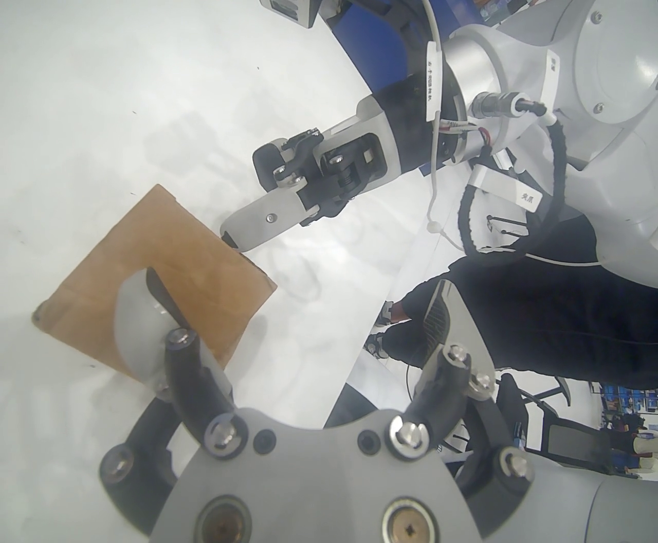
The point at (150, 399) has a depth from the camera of 172 millimeters.
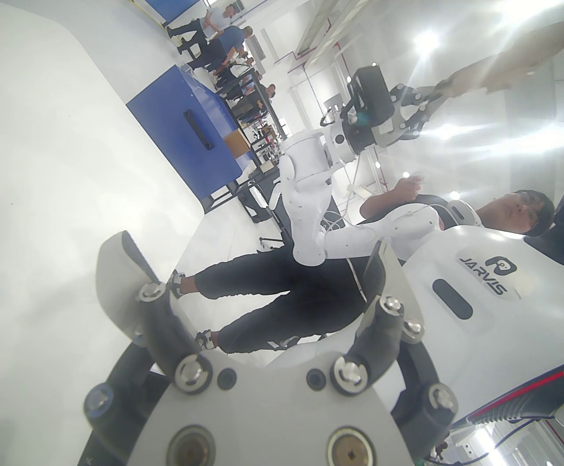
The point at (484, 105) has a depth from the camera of 3554 millimeters.
